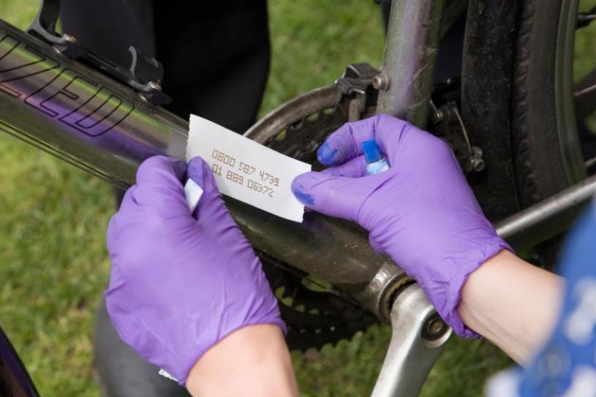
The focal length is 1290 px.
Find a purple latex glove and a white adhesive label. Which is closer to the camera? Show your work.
Purple latex glove: at (180, 268), depth ~ 84.0 cm
White adhesive label: at (247, 169), depth ~ 92.9 cm
Comparison: 84.0 < 92.9
Answer: purple latex glove
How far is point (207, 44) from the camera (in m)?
1.148
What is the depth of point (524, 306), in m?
0.845
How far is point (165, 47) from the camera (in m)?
1.100
